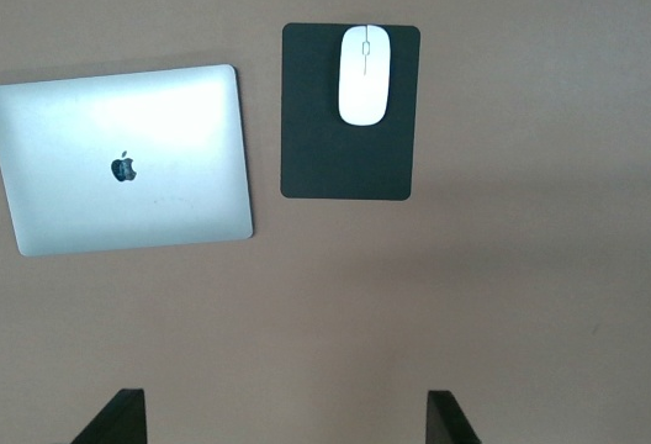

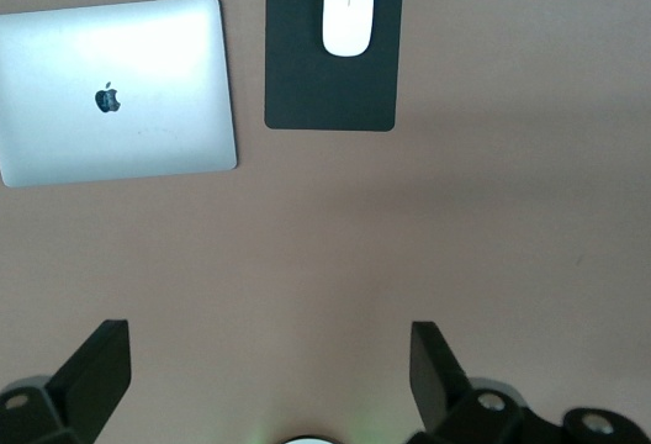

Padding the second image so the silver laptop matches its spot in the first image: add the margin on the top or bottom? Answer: top
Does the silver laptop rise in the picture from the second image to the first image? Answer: no
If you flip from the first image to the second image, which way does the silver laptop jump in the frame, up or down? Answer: up
